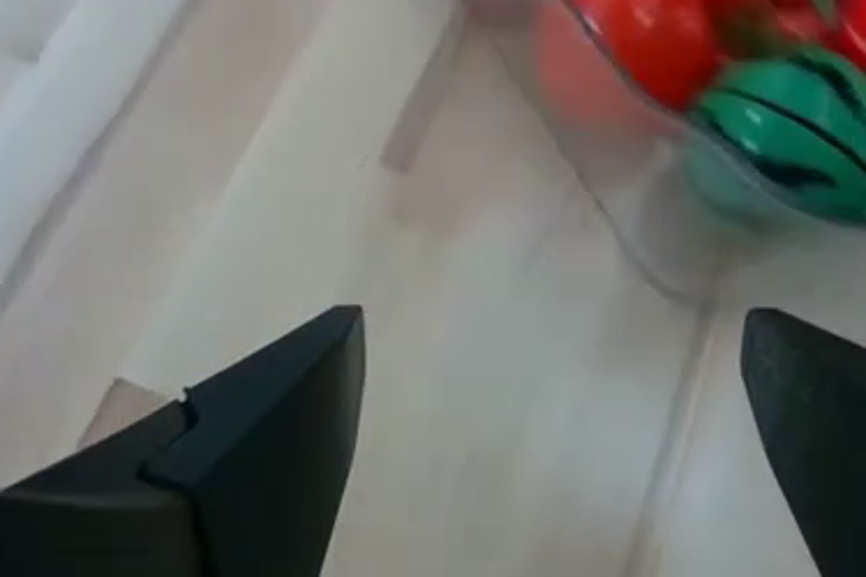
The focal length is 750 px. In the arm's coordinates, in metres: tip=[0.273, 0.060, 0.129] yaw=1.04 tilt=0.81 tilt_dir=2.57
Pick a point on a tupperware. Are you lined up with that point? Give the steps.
Tupperware: at (668, 250)
Spot straight below the gripper: (507, 461)
Offset right in the image ≈ 0.055 m
Offset up in the image ≈ 0.067 m
Image right, in the arm's axes = (cos(yaw), sin(yaw)) = (cos(1.04), sin(1.04)) = (0.506, 0.862)
Image up, in the arm's axes = (-sin(yaw), cos(yaw)) = (-0.862, 0.506)
Move = offset right * image right + offset up * image up = 0.055 * (0.506, 0.862) + 0.067 * (-0.862, 0.506) = (-0.030, 0.081) m
Target = tip + move = (0.273, 0.060) + (-0.030, 0.081) = (0.243, 0.141) m
Length of the move = sqrt((-0.030)^2 + 0.081^2) = 0.086 m
Lined up (within 0.02 m)? 0.086 >= 0.02, so no
